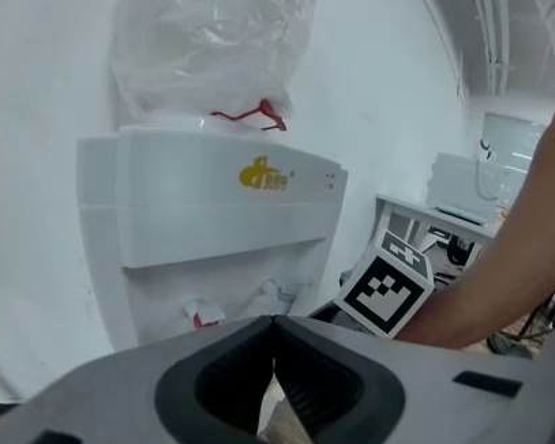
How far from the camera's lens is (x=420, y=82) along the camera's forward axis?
992mm

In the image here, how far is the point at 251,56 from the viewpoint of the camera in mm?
178

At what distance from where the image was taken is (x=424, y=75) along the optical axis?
1.010m

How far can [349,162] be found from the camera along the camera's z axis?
0.764 meters

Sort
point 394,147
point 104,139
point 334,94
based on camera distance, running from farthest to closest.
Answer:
point 394,147 > point 334,94 > point 104,139

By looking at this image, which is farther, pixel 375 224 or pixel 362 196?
pixel 375 224

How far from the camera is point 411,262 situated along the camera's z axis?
0.180 meters

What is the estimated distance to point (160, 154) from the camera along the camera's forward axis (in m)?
0.136

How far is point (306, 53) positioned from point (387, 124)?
1.924 feet

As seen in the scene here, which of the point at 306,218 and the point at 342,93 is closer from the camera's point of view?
the point at 306,218

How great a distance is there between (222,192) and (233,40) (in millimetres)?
159

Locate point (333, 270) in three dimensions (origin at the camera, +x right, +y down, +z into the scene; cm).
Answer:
(26.6, 23.1, 95.2)

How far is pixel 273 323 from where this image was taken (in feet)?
0.328

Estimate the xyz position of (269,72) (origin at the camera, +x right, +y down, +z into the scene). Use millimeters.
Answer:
(-8, -169, 201)

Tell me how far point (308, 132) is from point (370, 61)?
467 mm

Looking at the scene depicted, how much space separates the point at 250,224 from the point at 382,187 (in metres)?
0.996

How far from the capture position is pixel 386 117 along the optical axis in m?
0.843
